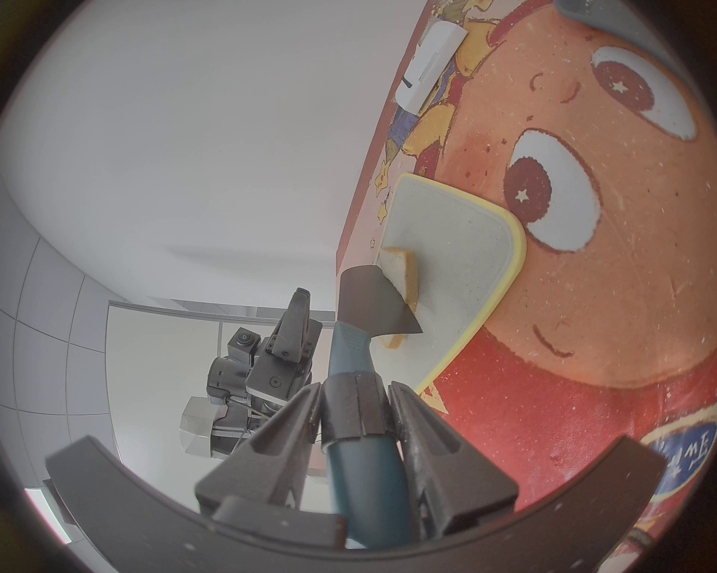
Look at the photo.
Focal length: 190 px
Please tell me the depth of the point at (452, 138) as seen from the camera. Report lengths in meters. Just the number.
0.131
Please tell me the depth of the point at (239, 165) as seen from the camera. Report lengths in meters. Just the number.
0.404
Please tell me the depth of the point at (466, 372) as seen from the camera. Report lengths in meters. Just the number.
0.113
